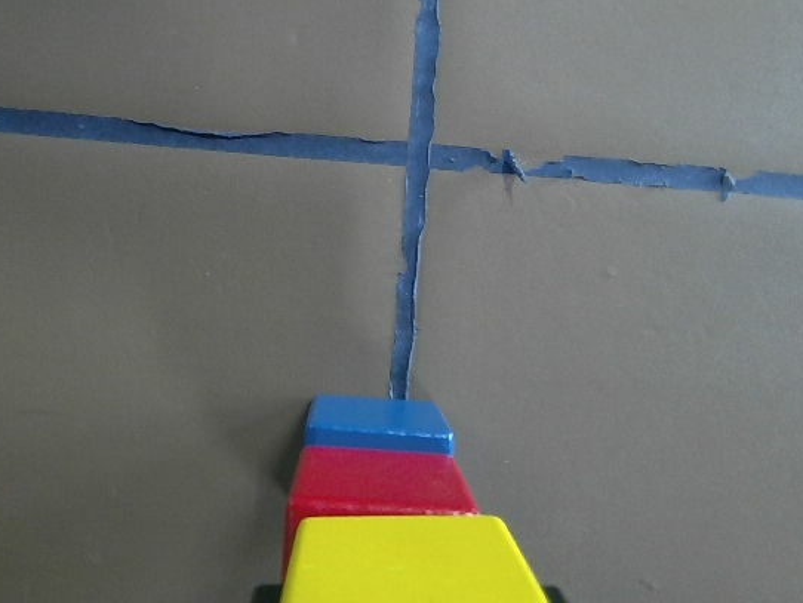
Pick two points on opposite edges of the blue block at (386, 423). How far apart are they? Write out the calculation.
Real span ≈ 4.9 cm
Endpoints: (308, 419), (450, 428)
Apparent span = sqrt((450 - 308)^2 + (428 - 419)^2) = 142 px
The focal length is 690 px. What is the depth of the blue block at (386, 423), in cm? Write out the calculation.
Depth = focal length * real span / apparent span = 690 * 4.9 / 142 = 23.8 cm
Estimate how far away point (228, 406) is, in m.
0.276
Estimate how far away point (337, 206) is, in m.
0.278
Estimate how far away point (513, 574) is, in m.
0.138
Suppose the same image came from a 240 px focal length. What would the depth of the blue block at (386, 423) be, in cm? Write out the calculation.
Depth = focal length * real span / apparent span = 240 * 4.9 / 142 = 8.3 cm
